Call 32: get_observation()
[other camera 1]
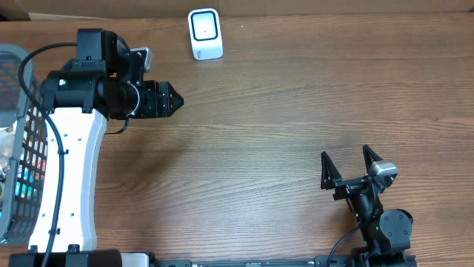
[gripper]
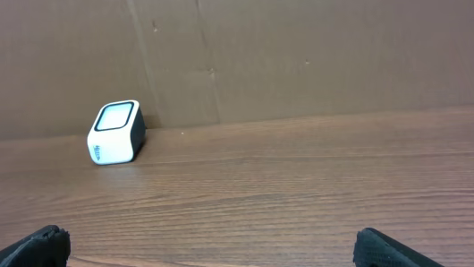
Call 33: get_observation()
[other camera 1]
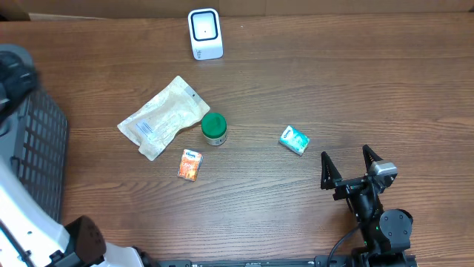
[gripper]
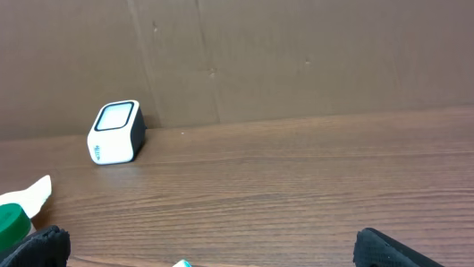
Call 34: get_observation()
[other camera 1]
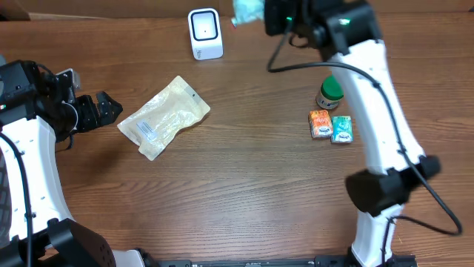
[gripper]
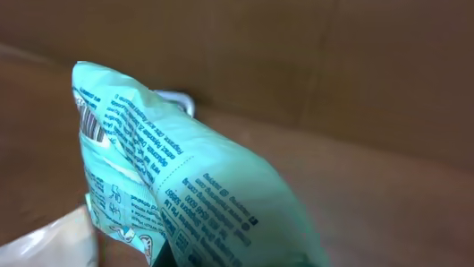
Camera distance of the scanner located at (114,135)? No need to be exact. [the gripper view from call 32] About 53 centimeters
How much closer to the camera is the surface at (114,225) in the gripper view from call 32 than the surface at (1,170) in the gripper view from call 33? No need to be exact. 22 centimeters
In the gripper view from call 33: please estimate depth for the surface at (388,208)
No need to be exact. About 35 centimeters
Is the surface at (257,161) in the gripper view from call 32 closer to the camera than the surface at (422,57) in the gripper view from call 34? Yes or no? No
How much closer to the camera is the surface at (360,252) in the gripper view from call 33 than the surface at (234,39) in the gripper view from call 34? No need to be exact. 30 centimeters
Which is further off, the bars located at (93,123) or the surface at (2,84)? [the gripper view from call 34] The surface at (2,84)
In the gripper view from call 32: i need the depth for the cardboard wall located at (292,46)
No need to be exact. About 57 centimeters
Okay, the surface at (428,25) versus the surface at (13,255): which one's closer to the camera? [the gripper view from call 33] The surface at (13,255)
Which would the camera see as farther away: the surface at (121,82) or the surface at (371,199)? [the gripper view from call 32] The surface at (121,82)
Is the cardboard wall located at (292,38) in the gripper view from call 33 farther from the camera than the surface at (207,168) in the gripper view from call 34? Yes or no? Yes
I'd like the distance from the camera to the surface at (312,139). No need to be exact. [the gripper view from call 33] About 53 centimeters
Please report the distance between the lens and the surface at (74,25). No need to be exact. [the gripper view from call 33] About 62 centimeters
